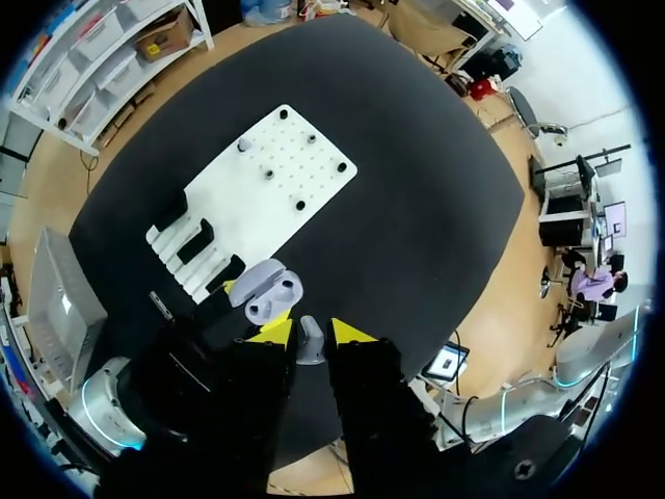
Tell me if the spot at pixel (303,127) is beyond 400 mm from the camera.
no
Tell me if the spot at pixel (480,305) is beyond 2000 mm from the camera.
no
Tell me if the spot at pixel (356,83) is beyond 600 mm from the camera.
no
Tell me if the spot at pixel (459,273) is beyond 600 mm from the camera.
no
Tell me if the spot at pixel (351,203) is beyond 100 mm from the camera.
yes
